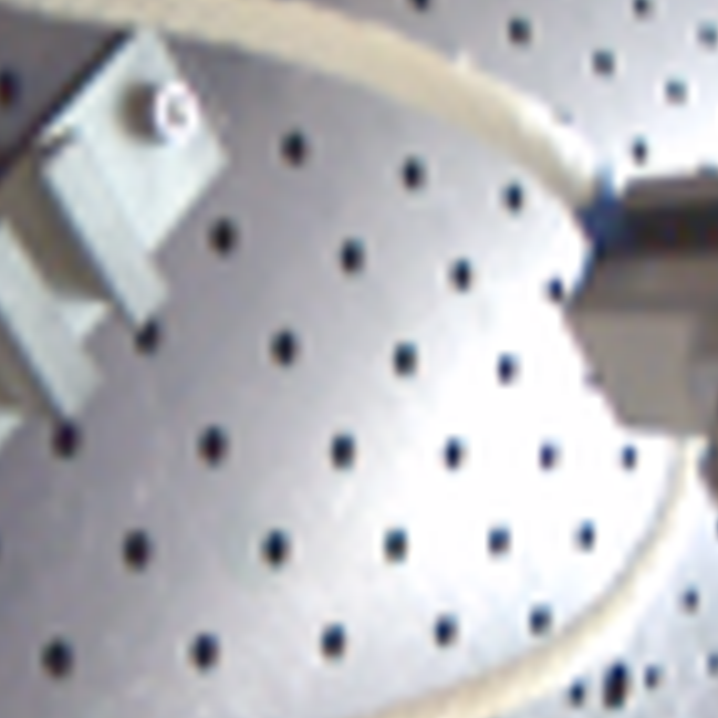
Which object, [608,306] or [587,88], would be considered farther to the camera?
[587,88]

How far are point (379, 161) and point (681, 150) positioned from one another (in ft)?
0.401

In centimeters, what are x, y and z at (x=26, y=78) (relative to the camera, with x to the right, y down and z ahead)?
(-6.8, -4.3, 21.3)

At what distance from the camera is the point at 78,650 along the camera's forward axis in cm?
22.3

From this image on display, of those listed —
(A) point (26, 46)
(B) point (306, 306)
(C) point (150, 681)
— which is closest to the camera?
(A) point (26, 46)

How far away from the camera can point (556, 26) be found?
302mm

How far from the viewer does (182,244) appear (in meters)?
0.235

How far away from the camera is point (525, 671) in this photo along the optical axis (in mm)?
168

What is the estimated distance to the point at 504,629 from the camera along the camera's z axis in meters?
0.295

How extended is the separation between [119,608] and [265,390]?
0.165 ft

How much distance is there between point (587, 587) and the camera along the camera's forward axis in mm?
314

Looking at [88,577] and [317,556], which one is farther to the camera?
[317,556]

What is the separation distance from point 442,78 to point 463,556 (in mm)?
163

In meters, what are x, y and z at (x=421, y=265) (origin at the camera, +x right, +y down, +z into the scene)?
(0.016, -0.018, 0.275)

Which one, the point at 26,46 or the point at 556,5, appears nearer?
the point at 26,46

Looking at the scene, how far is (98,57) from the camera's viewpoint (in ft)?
0.731

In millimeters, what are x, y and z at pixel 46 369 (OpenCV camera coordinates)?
(-55, 2, 188)

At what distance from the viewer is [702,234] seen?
129mm

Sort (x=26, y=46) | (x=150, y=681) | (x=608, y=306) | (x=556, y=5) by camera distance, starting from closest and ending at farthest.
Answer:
(x=608, y=306) → (x=26, y=46) → (x=150, y=681) → (x=556, y=5)

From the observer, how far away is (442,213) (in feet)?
0.912

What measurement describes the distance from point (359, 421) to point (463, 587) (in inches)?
1.90

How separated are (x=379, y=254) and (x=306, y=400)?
3.4 cm

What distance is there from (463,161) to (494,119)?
0.147 meters
